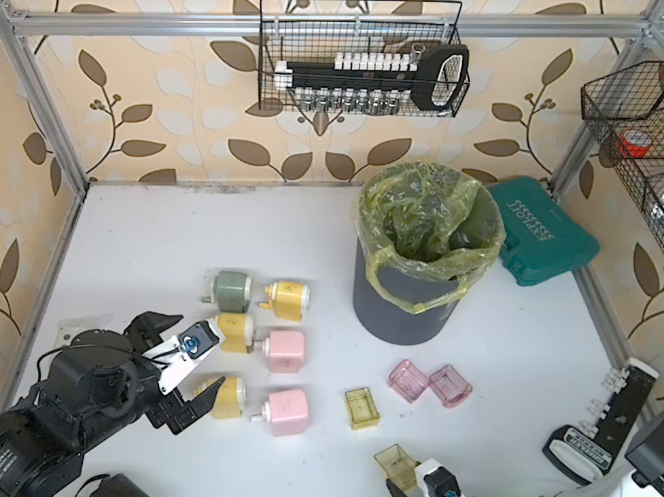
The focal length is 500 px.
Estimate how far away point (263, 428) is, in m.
0.834
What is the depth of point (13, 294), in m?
0.977
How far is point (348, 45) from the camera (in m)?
0.949
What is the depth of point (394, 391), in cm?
89.7
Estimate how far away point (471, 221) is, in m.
0.839
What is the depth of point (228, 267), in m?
1.049
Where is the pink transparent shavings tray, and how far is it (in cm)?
(405, 377), 91.7 cm
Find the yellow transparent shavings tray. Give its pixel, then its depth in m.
(364, 414), 0.875 m
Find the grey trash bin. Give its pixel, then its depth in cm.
(395, 323), 98.0 cm
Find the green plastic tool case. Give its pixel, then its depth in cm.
(545, 240), 105.6 cm
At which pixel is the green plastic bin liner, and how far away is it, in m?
(425, 230), 0.905 m
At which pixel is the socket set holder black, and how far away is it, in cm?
(430, 78), 84.8 cm
